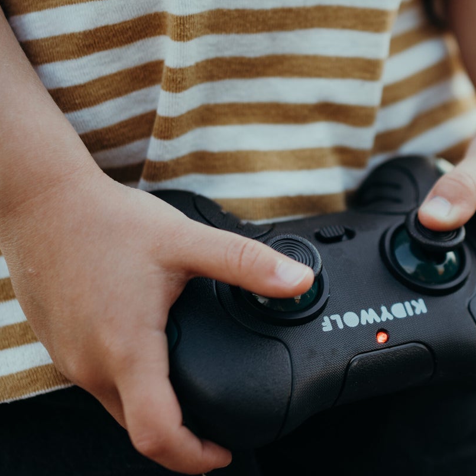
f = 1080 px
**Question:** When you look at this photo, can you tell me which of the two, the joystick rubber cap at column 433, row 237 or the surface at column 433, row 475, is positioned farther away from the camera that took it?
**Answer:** The surface at column 433, row 475.

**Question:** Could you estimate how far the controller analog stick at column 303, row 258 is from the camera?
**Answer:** Approx. 38.0 cm.

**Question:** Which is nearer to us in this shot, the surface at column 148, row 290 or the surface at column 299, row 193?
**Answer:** The surface at column 148, row 290.

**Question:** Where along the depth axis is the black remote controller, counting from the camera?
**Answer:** Approx. 39.0 cm.

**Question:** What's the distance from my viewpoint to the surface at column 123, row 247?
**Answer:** Approx. 35.3 cm.

